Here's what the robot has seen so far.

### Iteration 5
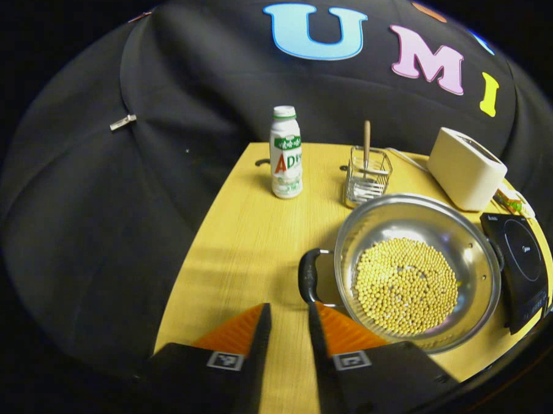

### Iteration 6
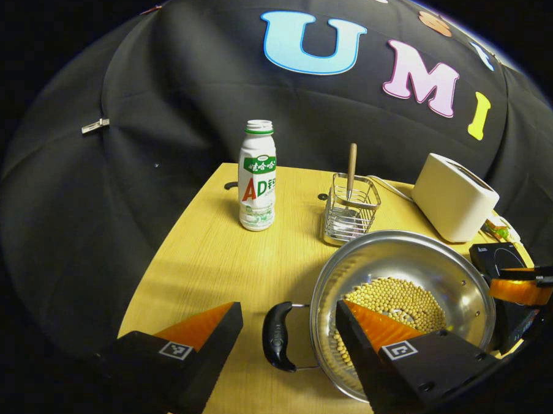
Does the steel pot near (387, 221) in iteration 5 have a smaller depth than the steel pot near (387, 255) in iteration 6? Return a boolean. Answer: false
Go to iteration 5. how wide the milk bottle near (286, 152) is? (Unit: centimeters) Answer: 5.4
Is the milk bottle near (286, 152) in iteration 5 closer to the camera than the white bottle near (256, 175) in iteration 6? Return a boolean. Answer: false
